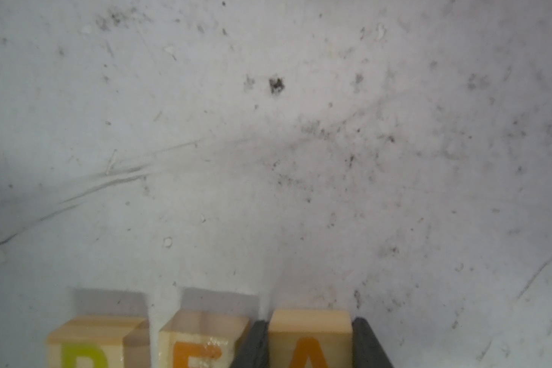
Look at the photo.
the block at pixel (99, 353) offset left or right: left 8 cm
